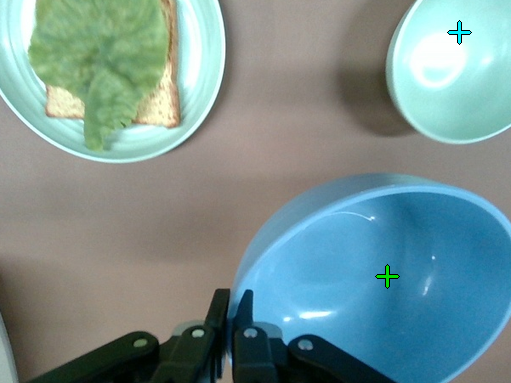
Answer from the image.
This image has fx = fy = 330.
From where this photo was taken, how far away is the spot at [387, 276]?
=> The camera is 19 cm from the spot at [387, 276].
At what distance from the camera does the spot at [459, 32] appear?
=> Somewhere near 29 cm.
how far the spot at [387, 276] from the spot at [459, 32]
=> That's roughly 24 cm.
